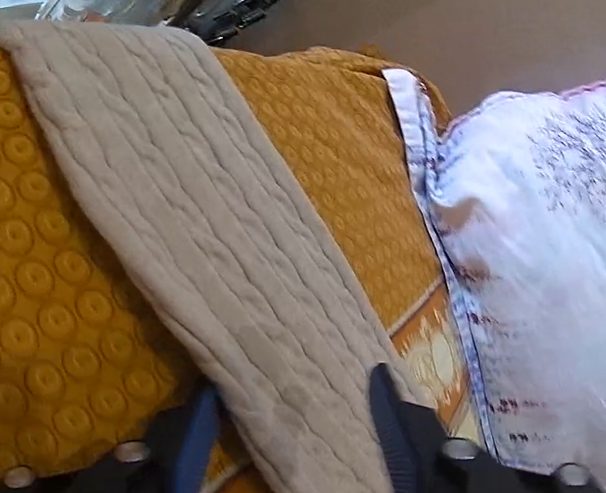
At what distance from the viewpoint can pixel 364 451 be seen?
0.16m

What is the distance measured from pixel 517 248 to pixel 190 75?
0.25 metres

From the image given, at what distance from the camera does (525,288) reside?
0.863 ft

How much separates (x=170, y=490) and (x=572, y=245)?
295mm

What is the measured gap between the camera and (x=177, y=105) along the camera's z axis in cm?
13.5

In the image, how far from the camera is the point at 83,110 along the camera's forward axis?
10.4 centimetres

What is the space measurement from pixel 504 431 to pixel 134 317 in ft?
1.10

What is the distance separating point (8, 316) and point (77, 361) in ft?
0.07

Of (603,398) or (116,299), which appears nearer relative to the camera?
(116,299)

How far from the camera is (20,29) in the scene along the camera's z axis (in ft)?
0.30

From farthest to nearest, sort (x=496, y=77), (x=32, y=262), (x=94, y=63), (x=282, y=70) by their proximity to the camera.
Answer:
(x=496, y=77)
(x=282, y=70)
(x=94, y=63)
(x=32, y=262)

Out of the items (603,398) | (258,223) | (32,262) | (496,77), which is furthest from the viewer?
(496,77)

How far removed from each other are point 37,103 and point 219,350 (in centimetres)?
9.7

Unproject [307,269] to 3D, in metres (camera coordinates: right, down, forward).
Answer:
(0.002, 0.010, 0.166)

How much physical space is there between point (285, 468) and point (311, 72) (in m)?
0.22

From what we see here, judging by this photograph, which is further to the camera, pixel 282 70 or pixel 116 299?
pixel 282 70

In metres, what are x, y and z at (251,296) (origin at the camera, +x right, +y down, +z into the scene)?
(-0.018, 0.018, 0.139)

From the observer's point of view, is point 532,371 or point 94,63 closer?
point 94,63

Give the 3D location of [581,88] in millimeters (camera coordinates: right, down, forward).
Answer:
(263, -156, 286)

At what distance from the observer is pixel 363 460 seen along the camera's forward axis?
161 mm

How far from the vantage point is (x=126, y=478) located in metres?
0.06

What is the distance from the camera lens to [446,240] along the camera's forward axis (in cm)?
30.8

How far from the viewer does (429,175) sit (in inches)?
12.00
